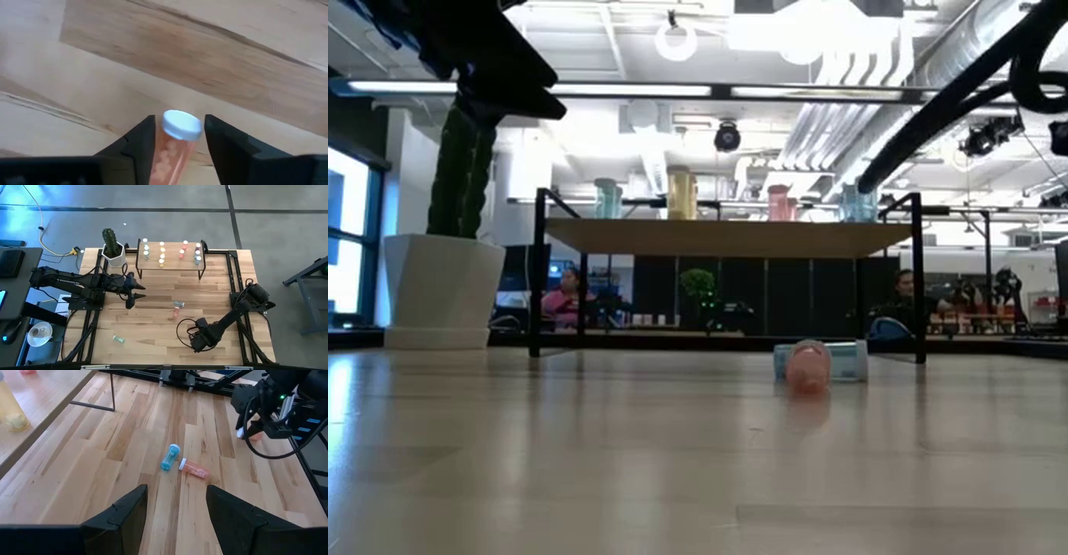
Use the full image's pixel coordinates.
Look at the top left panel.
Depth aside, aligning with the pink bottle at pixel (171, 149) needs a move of 0.01 m to the left and 0.02 m down.
